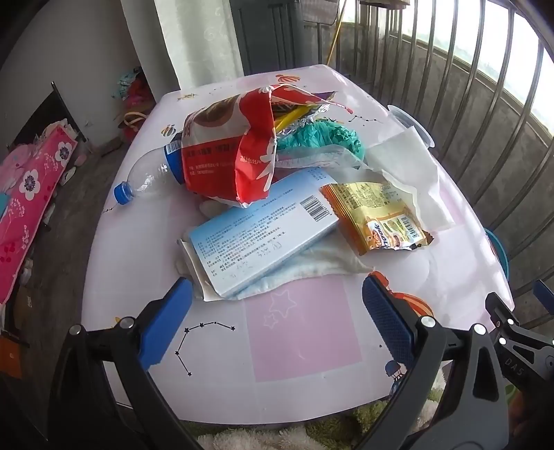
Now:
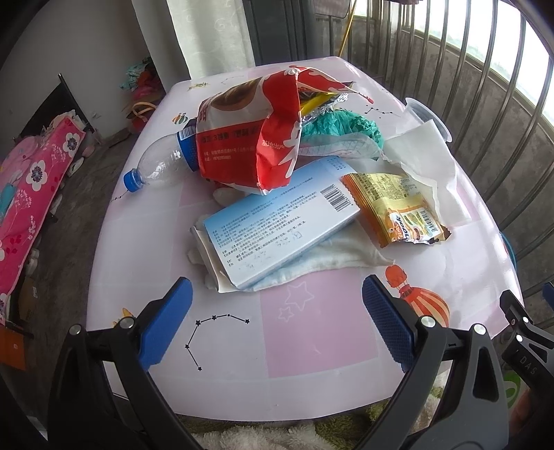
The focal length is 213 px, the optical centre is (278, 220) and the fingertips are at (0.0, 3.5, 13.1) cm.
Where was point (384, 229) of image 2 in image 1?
[362, 238]
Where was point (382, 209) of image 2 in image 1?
[360, 218]
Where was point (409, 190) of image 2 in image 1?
[390, 197]
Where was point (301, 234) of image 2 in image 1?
[281, 244]
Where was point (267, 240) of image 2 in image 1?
[249, 250]
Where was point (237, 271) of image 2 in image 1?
[221, 281]
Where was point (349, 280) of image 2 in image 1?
[332, 287]
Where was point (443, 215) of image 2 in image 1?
[425, 220]
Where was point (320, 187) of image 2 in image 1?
[299, 198]
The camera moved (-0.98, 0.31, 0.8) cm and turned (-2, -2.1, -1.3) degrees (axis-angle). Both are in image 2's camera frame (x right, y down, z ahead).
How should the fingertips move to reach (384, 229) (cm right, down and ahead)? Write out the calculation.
In image 1: (362, 238)
Lens distortion: too large to triangulate
Estimated depth ≈ 15.9 cm
Right of the camera ≈ 8.7 cm
Down from the camera ≈ 0.8 cm
Offset = (right, down, depth) − fingertips = (8.7, 0.8, 15.9) − (0.0, 3.5, 13.1) = (8.7, -2.7, 2.8) cm
Is that point where the fingertips would close? no
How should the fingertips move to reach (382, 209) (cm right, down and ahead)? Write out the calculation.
In image 1: (360, 218)
Lens distortion: too large to triangulate
Estimated depth ≈ 16.5 cm
Right of the camera ≈ 8.8 cm
Down from the camera ≈ -0.9 cm
Offset = (right, down, depth) − fingertips = (8.8, -0.9, 16.5) − (0.0, 3.5, 13.1) = (8.8, -4.4, 3.4) cm
Is that point where the fingertips would close? no
